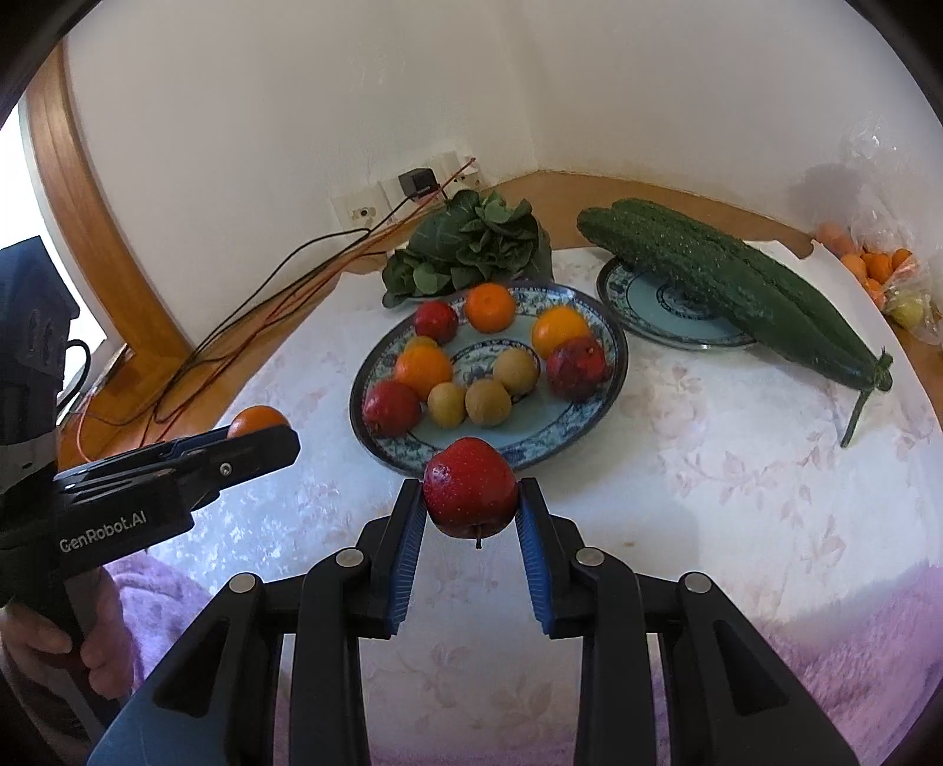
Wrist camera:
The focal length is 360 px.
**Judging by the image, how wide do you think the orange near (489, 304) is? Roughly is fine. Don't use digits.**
four centimetres

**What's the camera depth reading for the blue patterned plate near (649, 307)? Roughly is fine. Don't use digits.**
twenty-three centimetres

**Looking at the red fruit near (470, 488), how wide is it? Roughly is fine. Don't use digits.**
three centimetres

